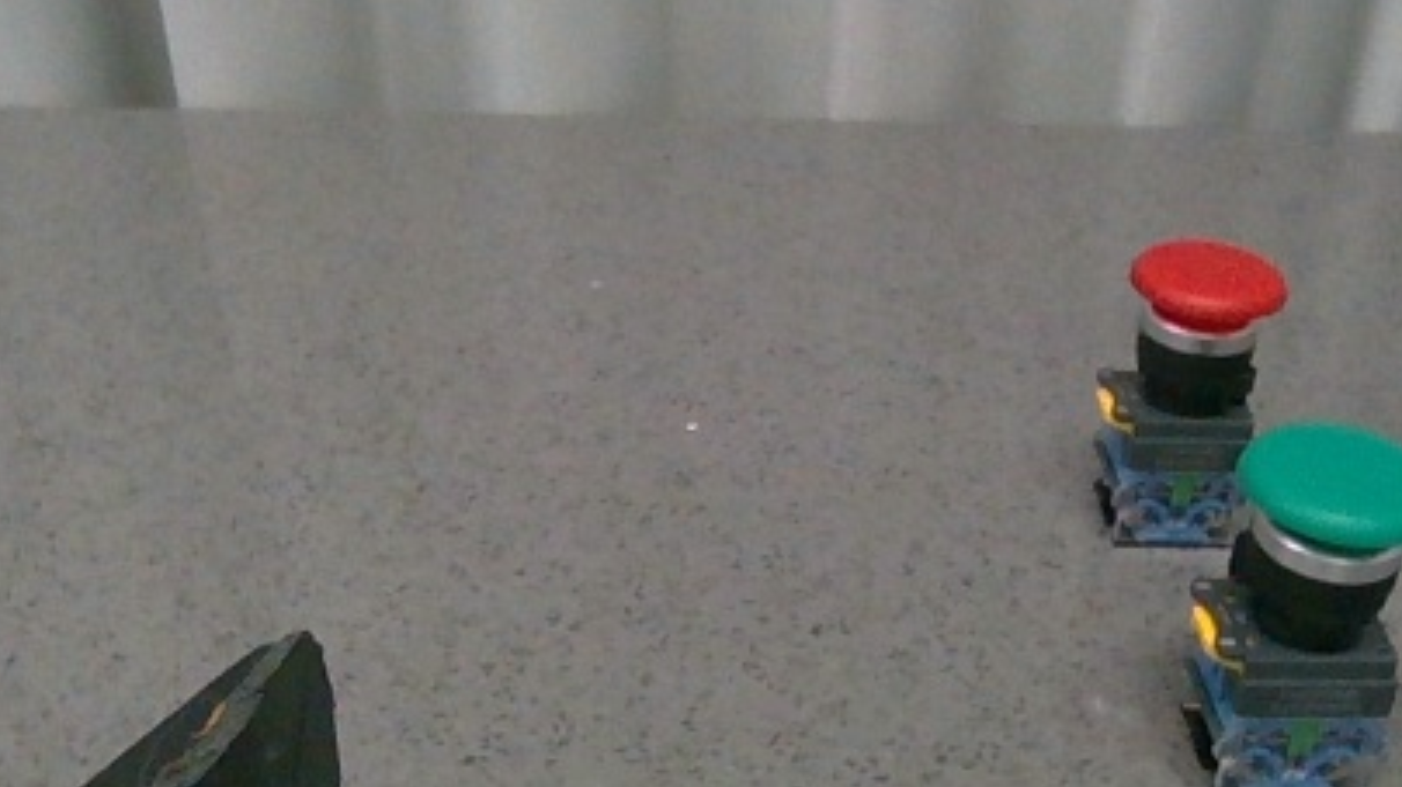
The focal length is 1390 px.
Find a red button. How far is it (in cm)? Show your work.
Location: (1202, 286)
Edges: (1136, 287), (1285, 287)
Apparent size = 1285 − 1136 = 149 px
Real size ≈ 3.6 cm
Depth = focal length × real size ÷ apparent size = 1390 × 3.6 ÷ 149 = 33.6 cm
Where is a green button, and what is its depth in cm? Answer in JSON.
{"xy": [1341, 487], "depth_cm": 26.1}
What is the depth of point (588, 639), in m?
0.334
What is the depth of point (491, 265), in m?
0.520
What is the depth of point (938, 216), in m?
0.567
